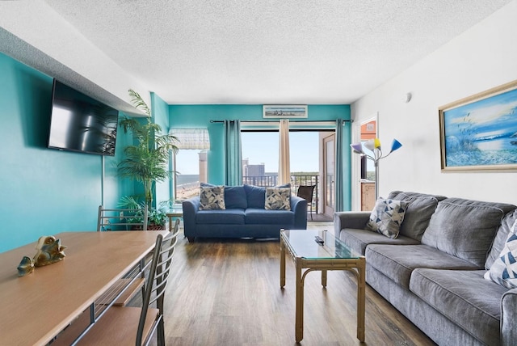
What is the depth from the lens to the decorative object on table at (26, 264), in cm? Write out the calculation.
Edges: (25, 255), (25, 275)
Physical size across the view ~ 8.3 cm
Size in pixels = 275 - 255 = 20 px
Focal length ~ 250 px
Distance = focal length * physical size / size in pixels = 250 * 8.3 / 20 = 103.8 cm
